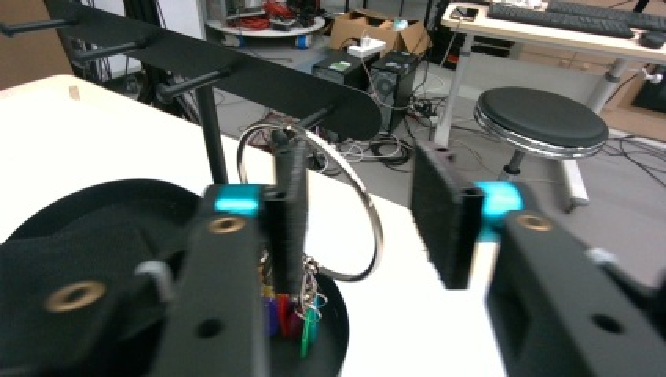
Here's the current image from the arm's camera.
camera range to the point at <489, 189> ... 3.4 inches
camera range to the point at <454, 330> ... 10.6 inches
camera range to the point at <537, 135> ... 31.4 inches
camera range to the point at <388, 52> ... 69.6 inches
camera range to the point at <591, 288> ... 2.1 inches
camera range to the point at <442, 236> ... 3.6 inches
